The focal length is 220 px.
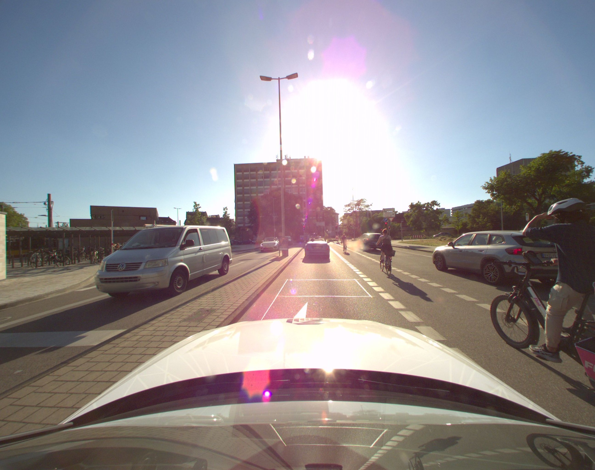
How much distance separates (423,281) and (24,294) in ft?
39.2

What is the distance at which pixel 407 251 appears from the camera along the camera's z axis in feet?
63.2

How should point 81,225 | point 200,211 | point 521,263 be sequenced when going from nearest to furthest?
point 521,263
point 200,211
point 81,225

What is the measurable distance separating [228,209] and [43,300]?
2762 cm

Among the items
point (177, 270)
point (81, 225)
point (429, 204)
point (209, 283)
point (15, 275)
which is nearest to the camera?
point (177, 270)

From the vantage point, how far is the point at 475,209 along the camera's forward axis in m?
71.9

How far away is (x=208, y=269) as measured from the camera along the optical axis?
7563 mm

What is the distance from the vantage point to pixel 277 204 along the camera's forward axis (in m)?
79.3

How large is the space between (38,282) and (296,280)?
9.92 m

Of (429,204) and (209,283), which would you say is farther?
(429,204)

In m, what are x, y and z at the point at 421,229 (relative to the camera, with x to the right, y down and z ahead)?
(37.85, -1.35, 70.57)

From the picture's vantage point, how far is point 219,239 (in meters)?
8.66

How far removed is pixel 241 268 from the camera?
10.5 meters

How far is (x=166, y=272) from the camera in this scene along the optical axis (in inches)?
224

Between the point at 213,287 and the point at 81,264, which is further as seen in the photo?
the point at 81,264

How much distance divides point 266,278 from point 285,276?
3.20 ft

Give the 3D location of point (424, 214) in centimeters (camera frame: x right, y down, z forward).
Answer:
(3783, -571, 6854)

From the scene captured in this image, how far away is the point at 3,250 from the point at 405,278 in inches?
638

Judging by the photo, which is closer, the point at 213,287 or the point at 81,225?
the point at 213,287

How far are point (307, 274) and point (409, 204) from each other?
74674 millimetres

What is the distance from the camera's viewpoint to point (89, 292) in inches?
265

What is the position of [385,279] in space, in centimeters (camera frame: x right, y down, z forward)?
(280, 152, 746)

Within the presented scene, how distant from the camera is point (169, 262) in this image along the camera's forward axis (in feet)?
19.3
